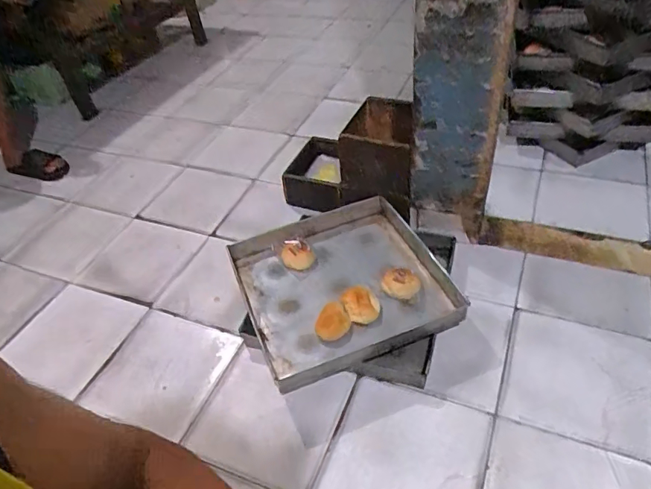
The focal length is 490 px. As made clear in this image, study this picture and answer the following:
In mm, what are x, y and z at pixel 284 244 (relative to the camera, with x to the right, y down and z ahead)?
(-111, 1, 1313)

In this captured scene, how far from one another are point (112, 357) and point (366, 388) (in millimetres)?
655

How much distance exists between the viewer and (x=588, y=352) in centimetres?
109.5

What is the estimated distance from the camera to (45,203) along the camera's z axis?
1.855 meters

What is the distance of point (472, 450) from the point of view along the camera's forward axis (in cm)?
96.5

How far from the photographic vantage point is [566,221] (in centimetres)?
153.3

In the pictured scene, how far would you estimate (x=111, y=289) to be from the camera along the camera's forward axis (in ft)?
4.614

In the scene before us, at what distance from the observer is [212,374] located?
1165mm

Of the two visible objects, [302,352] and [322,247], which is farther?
[322,247]

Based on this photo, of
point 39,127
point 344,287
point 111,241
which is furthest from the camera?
point 39,127

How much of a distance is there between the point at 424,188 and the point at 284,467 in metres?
0.757

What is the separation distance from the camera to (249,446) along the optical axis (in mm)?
1028

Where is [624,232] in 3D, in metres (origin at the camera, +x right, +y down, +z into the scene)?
(0.895, -0.037, 1.468)

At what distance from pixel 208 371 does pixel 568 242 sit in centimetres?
101.8

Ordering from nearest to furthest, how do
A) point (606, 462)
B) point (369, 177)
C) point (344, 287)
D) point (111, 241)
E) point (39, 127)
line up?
point (606, 462) < point (344, 287) < point (369, 177) < point (111, 241) < point (39, 127)

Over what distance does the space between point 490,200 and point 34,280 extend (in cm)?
141.5

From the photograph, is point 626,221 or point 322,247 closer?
point 322,247

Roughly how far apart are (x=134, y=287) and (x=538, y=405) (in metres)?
1.082

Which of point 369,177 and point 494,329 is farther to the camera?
point 369,177

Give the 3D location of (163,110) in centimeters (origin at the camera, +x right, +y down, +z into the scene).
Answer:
(-69.6, -57.4, 210.7)

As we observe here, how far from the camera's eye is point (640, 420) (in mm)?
974

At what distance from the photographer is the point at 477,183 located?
4.212 ft

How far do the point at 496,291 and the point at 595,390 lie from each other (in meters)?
0.307
